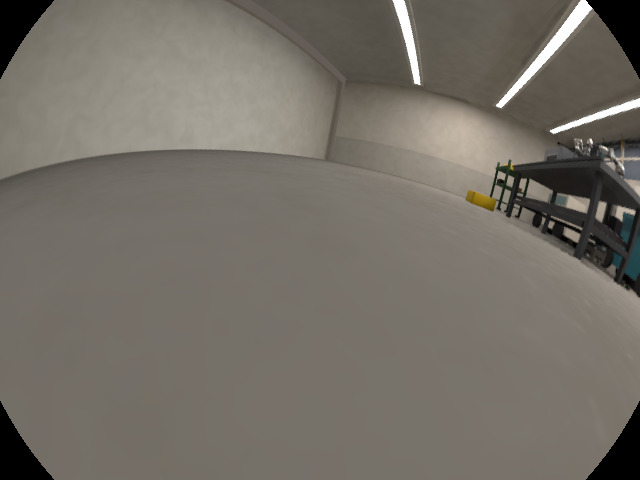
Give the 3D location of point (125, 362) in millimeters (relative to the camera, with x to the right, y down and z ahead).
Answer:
(-92, 58, 60)

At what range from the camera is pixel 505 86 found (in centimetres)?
299.5

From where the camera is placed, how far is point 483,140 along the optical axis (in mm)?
5146

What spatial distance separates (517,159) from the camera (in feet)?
15.37

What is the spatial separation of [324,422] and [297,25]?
5980mm

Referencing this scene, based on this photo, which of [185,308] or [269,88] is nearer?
[185,308]

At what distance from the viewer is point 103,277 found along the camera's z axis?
101 millimetres

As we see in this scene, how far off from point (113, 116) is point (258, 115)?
339.9 centimetres

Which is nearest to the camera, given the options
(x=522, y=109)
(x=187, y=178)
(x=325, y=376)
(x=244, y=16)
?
(x=325, y=376)

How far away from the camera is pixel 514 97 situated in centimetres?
305.9

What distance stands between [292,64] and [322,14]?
2.11m

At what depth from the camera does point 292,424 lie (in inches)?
2.45

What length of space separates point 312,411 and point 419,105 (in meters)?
8.15

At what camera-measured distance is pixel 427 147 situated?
616.7 centimetres

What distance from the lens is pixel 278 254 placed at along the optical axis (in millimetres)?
194

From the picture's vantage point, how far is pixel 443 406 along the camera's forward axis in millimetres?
71

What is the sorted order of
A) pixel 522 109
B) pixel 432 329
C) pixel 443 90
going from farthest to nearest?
pixel 443 90 → pixel 522 109 → pixel 432 329

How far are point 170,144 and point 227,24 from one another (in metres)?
2.83

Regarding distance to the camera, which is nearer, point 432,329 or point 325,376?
point 325,376

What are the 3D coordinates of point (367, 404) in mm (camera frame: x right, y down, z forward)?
(21, 73, 75)

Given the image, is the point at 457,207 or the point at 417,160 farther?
the point at 417,160

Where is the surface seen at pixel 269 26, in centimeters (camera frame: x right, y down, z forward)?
(-123.5, -522.1, 331.8)

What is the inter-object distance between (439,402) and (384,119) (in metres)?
8.09
